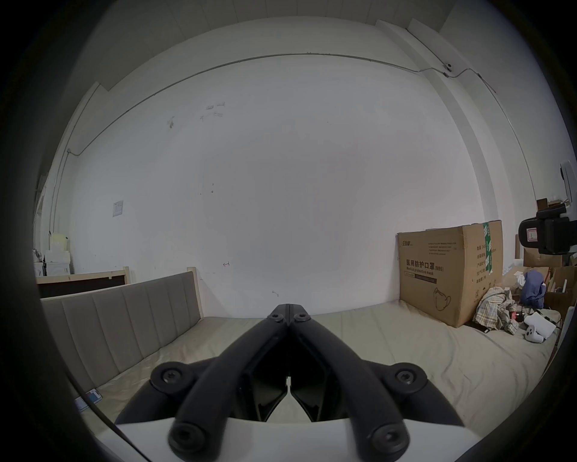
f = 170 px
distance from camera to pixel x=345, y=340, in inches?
The z-distance from the camera to pixel x=345, y=340 is 26.9 inches.
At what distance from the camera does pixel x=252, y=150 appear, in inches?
In this image, the depth of pixel x=252, y=150 is roughly 47.6 inches.
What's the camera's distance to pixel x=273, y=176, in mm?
Pixel x=273, y=176 is at a depth of 1184 millimetres.
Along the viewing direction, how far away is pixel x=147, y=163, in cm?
Pixel x=147, y=163 appears at a camera distance of 126.2 centimetres.
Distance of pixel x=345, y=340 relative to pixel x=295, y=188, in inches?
The estimated distance from pixel x=345, y=340 to pixel x=295, y=188 is 38.8 inches.
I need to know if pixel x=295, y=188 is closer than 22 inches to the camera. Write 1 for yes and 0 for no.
0
